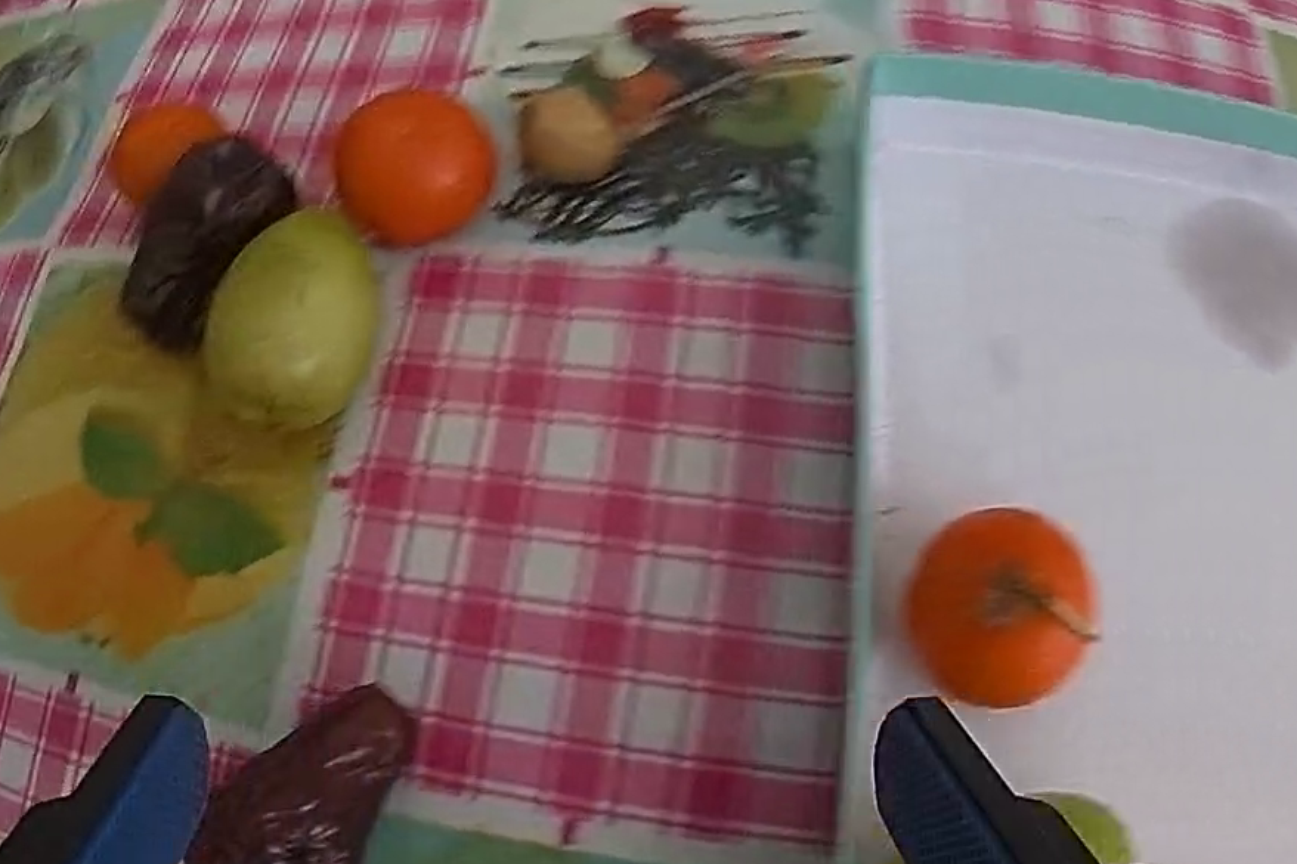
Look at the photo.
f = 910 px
Input: Using depth, how far is the green fruit near (297, 307) from the tray near (1207, 321)?
Output: 0.212m
Input: The green fruit near (297, 307) — how wide is it in reality?
Output: 0.037m
